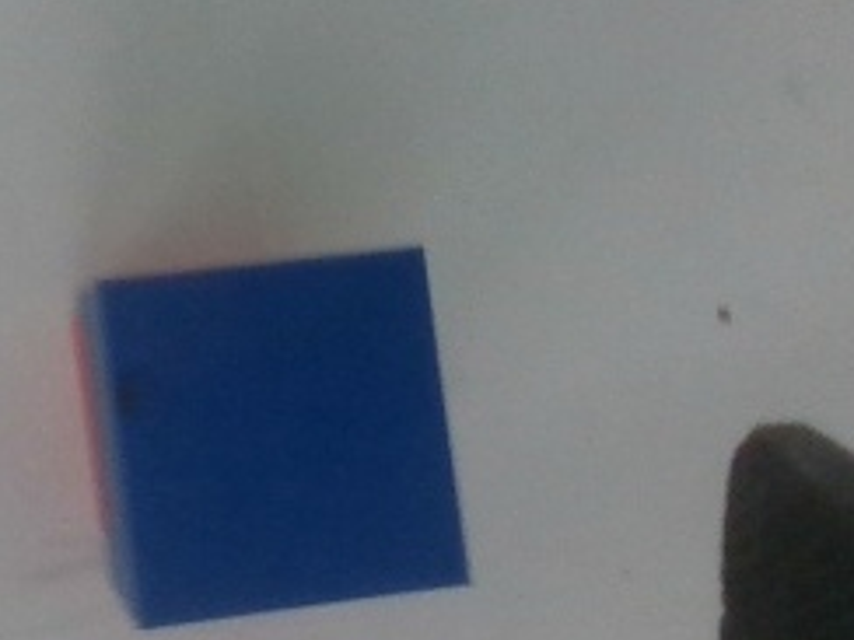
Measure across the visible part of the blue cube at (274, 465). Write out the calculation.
Real size ≈ 5.5 cm
Opposite edges: (248, 269), (293, 601)
Size in the image = √((293 - 248)² + (601 - 269)²) = 335 px
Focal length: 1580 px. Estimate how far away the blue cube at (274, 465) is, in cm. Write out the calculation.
Distance from the camera = focal length · real size / size in the image = 1580 · 5.5 / 335 = 25.9 cm
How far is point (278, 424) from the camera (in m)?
0.25
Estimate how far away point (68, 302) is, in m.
0.36
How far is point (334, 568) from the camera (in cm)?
25.1
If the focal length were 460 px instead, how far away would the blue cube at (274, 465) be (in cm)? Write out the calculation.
Distance from the camera = focal length · real size / size in the image = 460 · 5.5 / 335 = 7.6 cm
